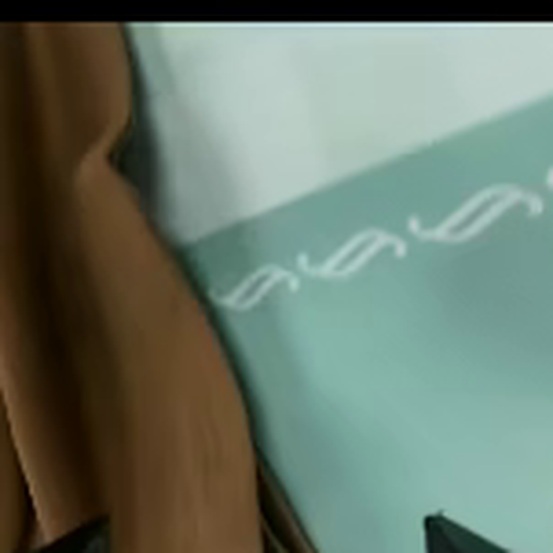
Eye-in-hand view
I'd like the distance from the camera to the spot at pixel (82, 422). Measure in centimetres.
27.3

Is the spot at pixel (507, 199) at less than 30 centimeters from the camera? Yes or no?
Yes.

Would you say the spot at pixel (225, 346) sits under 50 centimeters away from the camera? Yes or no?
Yes.

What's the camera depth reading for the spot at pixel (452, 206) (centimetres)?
20.7

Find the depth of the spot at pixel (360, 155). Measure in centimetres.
22.0

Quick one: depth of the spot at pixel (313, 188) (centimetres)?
23.1

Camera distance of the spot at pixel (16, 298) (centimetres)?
26.3

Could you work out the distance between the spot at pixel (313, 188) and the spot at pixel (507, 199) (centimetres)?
5.5

